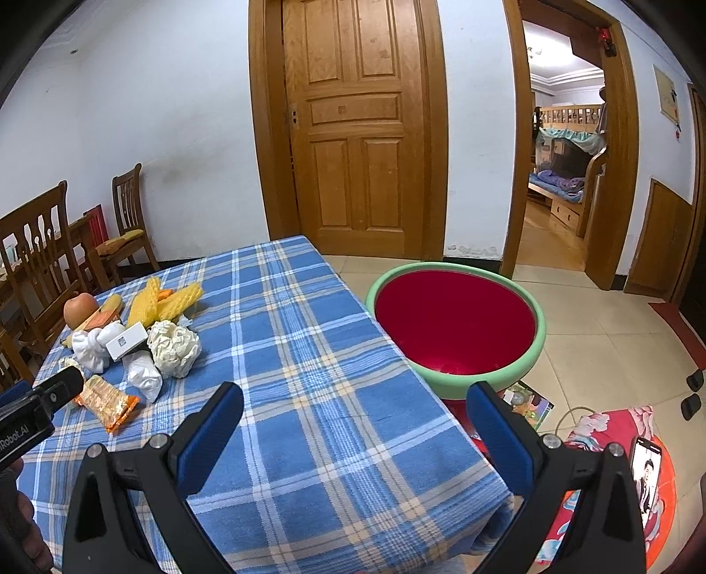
**Estimate depth: the spot at pixel x=558, y=228. Use m. Digits only.**
2.389

**Estimate depth: the spot at pixel x=443, y=126. Use m. Digits only.**
1.006

**Estimate depth: the spot at pixel x=416, y=244. Use m. Digits only.**
1.595

**Estimate depth: the spot at pixel x=426, y=346. Use m. Digits only.**
0.512

**Estimate depth: the spot at pixel x=317, y=441. Use m. Digits only.**
0.175

**Estimate depth: the spot at pixel x=576, y=279. Use m. Digits only.**
1.413

